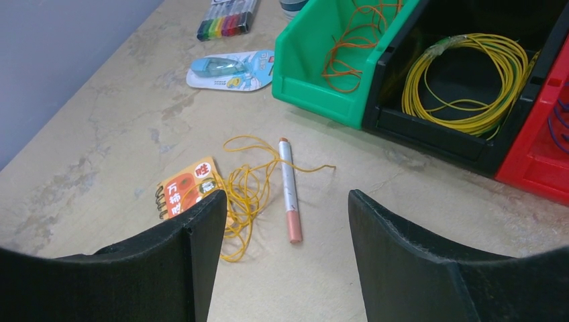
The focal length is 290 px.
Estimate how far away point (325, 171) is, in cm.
31.4
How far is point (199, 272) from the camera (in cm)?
10.4
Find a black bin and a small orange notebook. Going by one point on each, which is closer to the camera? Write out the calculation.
Black bin: pixel (530, 21), depth ≈ 27.9 cm
Small orange notebook: pixel (178, 197), depth ≈ 34.8 cm
Compare the depths: 27.9 < 34.8
Closer to the camera: black bin
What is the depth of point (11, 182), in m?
0.501
